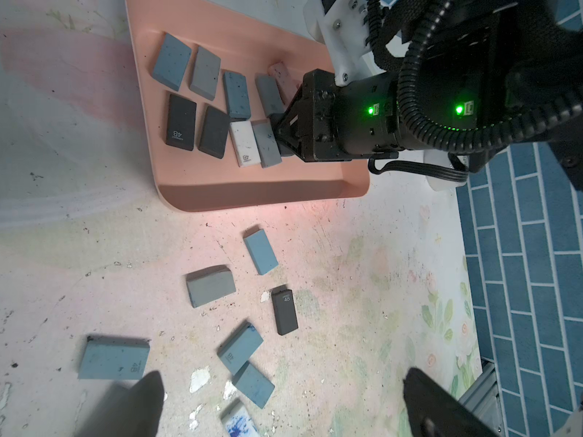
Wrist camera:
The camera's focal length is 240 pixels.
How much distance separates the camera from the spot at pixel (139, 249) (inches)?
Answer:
8.4 inches.
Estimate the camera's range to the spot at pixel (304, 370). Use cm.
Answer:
29.9 centimetres.
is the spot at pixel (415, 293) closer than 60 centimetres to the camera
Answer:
Yes.
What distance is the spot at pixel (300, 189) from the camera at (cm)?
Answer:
32.5 centimetres.
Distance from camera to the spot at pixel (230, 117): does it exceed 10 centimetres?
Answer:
Yes.
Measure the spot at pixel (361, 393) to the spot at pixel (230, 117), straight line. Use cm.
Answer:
39.2 centimetres.
